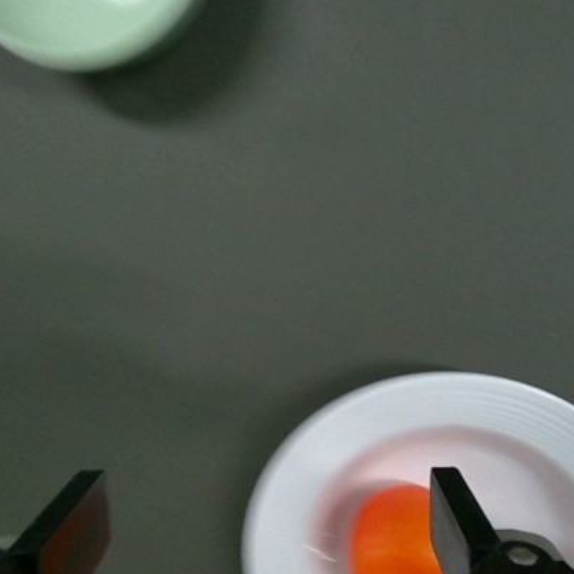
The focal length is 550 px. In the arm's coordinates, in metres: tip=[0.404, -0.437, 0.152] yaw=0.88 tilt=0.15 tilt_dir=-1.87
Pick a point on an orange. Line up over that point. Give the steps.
Orange: at (395, 567)
Going straight down, the gripper lands at: (324, 366)
Gap right in the picture ≈ 0.039 m
Gap up in the picture ≈ -0.085 m
Picture right, in the arm's axes = (cos(yaw), sin(yaw)) = (cos(0.88), sin(0.88)) = (0.637, 0.771)
Picture up, in the arm's axes = (-sin(yaw), cos(yaw)) = (-0.771, 0.637)
Move = gap right · picture right + gap up · picture up = 0.039 · (0.637, 0.771) + (-0.085) · (-0.771, 0.637) = (0.090, -0.024) m
New position = tip + move = (0.404, -0.437) + (0.090, -0.024) = (0.494, -0.461) m
Distance to move = √(0.090² + (-0.024)²) = 0.093 m
Lined up already (within 0.02 m)? 0.093 ≥ 0.02, so no
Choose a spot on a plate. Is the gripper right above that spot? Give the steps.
Plate: at (547, 472)
Going straight down, the gripper lands at: (324, 366)
Gap right in the picture ≈ 0.119 m
Gap up in the picture ≈ -0.051 m
Picture right, in the arm's axes = (cos(yaw), sin(yaw)) = (cos(0.88), sin(0.88)) = (0.637, 0.771)
Picture up, in the arm's axes = (-sin(yaw), cos(yaw)) = (-0.771, 0.637)
Move = gap right · picture right + gap up · picture up = 0.119 · (0.637, 0.771) + (-0.051) · (-0.771, 0.637) = (0.115, 0.059) m
New position = tip + move = (0.404, -0.437) + (0.115, 0.059) = (0.519, -0.378) m
Distance to move = √(0.115² + 0.059²) = 0.129 m
Lined up (within 0.02 m)? 0.129 ≥ 0.02, so no
